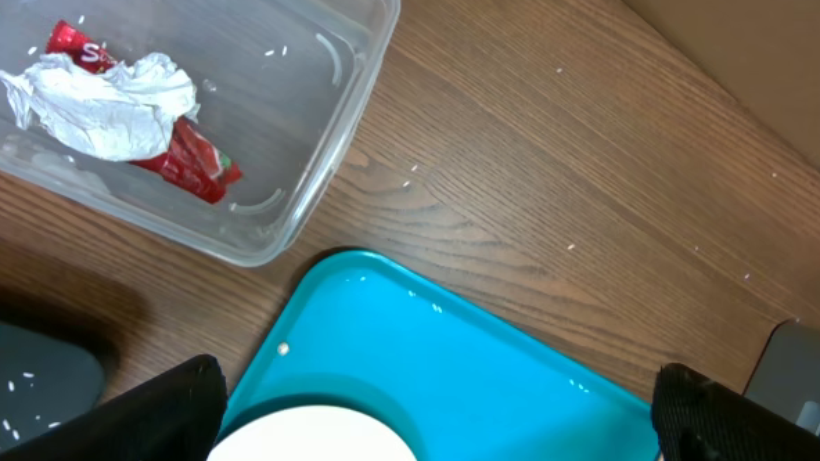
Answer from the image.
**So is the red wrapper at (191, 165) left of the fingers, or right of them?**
Left for the red wrapper at (191, 165).

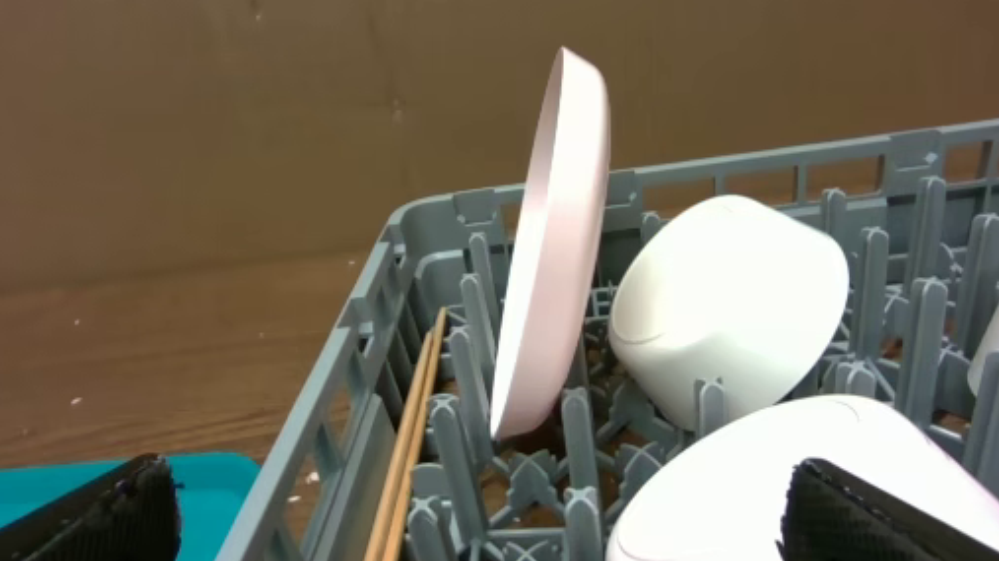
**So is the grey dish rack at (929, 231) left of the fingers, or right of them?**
Right for the grey dish rack at (929, 231).

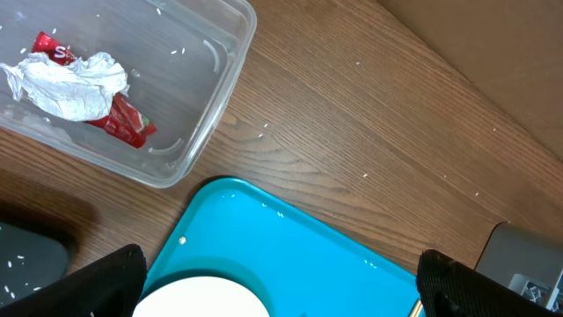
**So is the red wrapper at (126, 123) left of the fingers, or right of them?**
Left for the red wrapper at (126, 123).

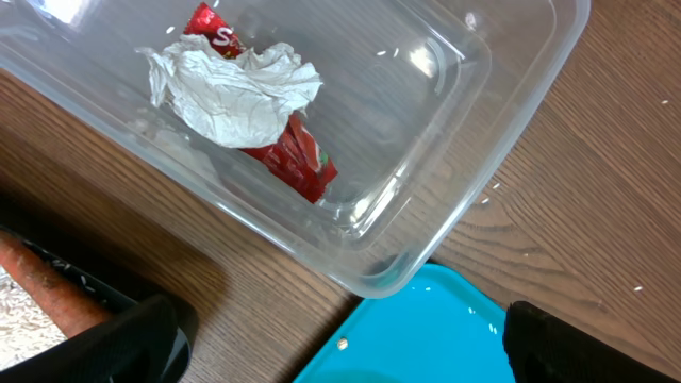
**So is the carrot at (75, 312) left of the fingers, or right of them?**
Left for the carrot at (75, 312).

